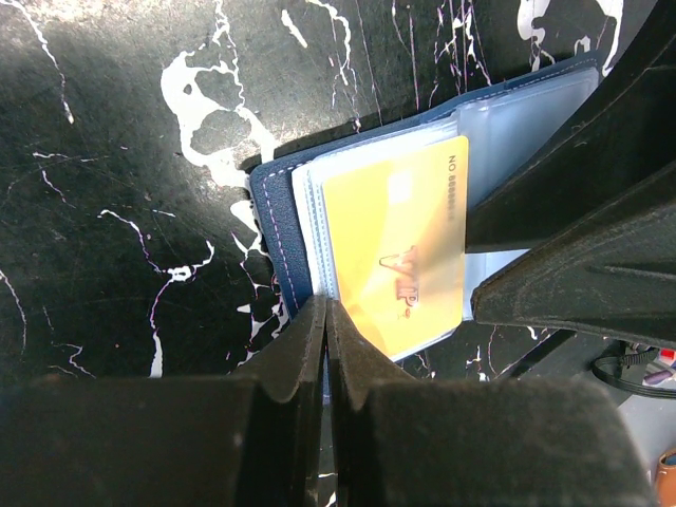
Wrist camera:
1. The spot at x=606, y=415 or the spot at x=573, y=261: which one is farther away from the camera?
The spot at x=573, y=261 is deeper.
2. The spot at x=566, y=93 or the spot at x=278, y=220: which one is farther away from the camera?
The spot at x=566, y=93 is deeper.
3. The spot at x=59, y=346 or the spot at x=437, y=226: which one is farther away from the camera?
The spot at x=437, y=226 is deeper.
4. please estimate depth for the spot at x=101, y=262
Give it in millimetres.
About 113 millimetres from the camera.
